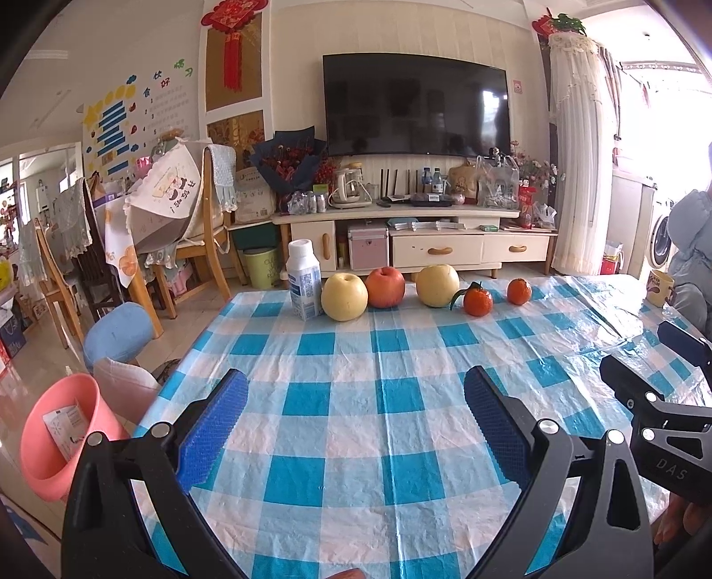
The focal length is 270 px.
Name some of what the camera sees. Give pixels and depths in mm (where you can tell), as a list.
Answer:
- white milk bottle (304, 279): 451 mm
- blue-checked tablecloth (356, 401): 314 mm
- red apple (385, 287): 483 mm
- yellow apple (344, 297): 445 mm
- pink bin (67, 434)
- blue stool (118, 332)

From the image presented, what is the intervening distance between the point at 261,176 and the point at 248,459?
162.4 centimetres

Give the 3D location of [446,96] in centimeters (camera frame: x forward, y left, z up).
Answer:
(134.7, -56.6, 126.1)

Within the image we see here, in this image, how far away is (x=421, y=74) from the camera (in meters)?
1.278

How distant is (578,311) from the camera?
436mm

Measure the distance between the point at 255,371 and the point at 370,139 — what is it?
5.134 feet

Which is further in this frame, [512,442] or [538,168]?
[538,168]

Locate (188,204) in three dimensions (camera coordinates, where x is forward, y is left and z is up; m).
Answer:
(1.092, 0.824, 0.436)

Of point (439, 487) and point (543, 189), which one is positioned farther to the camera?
point (543, 189)

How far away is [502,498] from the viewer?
17.6cm

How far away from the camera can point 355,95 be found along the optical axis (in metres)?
1.349

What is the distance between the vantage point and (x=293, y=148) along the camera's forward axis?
55.77 inches

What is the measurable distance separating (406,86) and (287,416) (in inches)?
71.14

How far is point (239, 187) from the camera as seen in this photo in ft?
4.907

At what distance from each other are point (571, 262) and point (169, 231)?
8.191ft

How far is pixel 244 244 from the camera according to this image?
157.9cm

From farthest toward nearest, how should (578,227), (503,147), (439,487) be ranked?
1. (503,147)
2. (578,227)
3. (439,487)

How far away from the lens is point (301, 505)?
192mm
